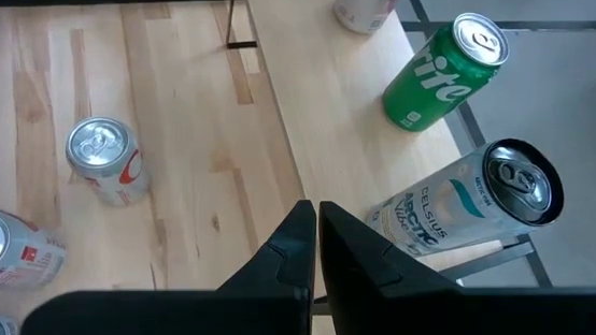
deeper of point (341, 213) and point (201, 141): point (201, 141)
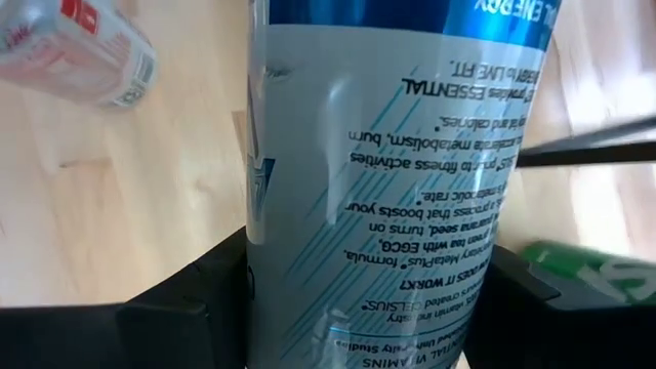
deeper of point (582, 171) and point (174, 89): point (582, 171)
